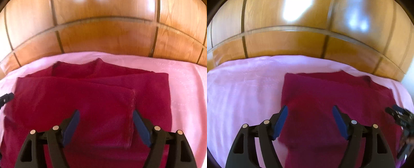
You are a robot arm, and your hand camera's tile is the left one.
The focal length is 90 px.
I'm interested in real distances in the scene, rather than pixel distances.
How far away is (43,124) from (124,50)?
0.32 metres

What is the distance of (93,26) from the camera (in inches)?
9.30

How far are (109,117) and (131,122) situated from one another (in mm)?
32

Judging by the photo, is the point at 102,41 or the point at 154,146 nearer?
the point at 154,146

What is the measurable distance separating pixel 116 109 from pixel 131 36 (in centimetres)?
24.8

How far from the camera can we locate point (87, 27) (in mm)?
239

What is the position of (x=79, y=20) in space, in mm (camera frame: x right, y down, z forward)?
(-79, -208, 218)

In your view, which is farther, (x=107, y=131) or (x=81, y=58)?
(x=81, y=58)

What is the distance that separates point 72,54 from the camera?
28.1cm

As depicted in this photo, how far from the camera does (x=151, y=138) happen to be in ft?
0.19

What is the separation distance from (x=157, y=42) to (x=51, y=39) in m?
0.40

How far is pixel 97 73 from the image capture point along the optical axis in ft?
0.58

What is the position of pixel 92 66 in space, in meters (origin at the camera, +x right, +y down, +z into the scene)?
(-0.026, -0.042, 0.200)

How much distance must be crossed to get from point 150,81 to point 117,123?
3.69 inches

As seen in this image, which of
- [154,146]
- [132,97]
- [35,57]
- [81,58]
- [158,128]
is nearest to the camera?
[154,146]

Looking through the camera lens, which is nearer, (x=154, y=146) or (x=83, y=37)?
(x=154, y=146)

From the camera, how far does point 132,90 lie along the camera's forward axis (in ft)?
0.43

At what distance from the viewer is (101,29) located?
24.3 cm

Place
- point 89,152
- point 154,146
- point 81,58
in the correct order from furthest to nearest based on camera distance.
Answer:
point 81,58 → point 89,152 → point 154,146

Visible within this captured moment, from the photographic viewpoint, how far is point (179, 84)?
15.4 cm

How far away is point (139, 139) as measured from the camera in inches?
3.74

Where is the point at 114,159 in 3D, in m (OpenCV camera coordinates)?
(0.015, 0.100, 0.083)

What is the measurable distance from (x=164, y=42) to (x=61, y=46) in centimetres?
39.4
